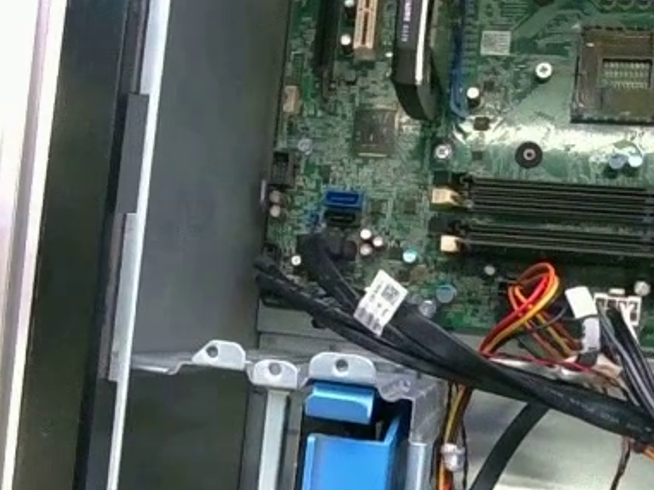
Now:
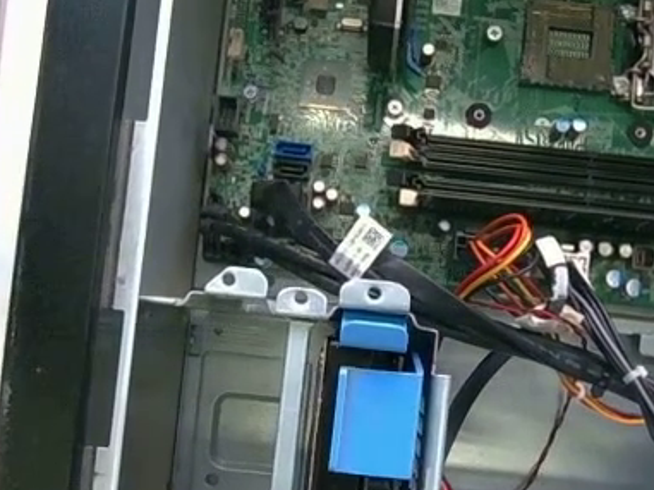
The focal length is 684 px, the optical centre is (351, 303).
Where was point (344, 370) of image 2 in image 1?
[312, 438]
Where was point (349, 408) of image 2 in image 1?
[316, 474]
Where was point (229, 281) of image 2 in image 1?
[212, 353]
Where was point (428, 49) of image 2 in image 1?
[472, 92]
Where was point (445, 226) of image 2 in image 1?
[490, 270]
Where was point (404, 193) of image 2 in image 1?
[444, 240]
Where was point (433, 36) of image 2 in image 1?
[481, 78]
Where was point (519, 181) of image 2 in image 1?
[569, 221]
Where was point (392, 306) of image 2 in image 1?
[358, 378]
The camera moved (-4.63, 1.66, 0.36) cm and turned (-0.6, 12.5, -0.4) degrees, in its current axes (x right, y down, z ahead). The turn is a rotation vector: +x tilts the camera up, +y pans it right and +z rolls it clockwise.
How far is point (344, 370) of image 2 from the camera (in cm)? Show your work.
Match in image 1: (312, 438)
Lens distortion: small
Without the rotation = (312, 438) rotated by (0.6, -12.5, 0.4) degrees = (157, 435)
Shift in x = 157 - 344 = -187 px
Pixels from centre = 157 - 351 = -194 px
Depth = (focal length * move right - pixels from centre * move ahead) / shift = (684 * (-4.63) - (-194) * 0.36) / (-187) = (-3166.92 - (-69.84)) / (-187) = -3097.08 / (-187) = 16.6 cm
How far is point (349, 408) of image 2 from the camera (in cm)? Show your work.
Match in image 1: (316, 474)
Lens distortion: small
Without the rotation = (316, 474) rotated by (0.6, -12.5, 0.4) degrees = (161, 472)
Shift in x = 161 - 349 = -188 px
Pixels from centre = 161 - 351 = -190 px
Depth = (focal length * move right - pixels from centre * move ahead) / shift = (684 * (-4.63) - (-190) * 0.36) / (-188) = (-3166.92 - (-68.4)) / (-188) = -3098.52 / (-188) = 16.5 cm
